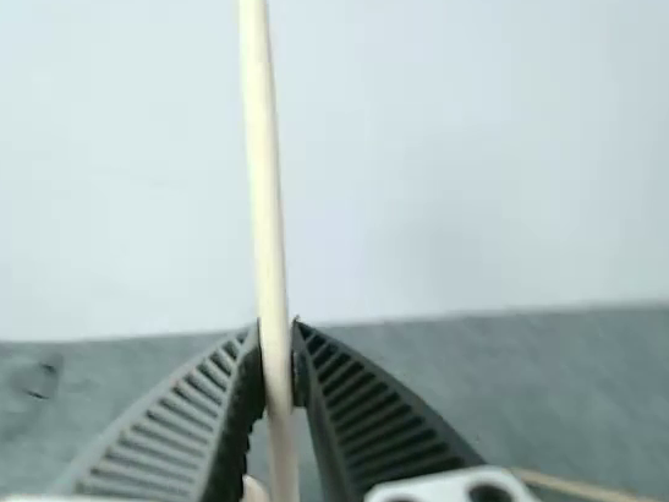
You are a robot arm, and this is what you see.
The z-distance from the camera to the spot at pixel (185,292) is 54.3 centimeters.
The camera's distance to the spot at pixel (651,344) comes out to 47.8 centimeters.
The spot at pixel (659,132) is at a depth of 41.6 centimeters.
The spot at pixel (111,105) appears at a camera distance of 42.6 centimeters.
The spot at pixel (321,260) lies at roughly 50.5 centimeters from the camera.
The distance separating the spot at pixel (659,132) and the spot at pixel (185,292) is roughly 42.8 centimeters.
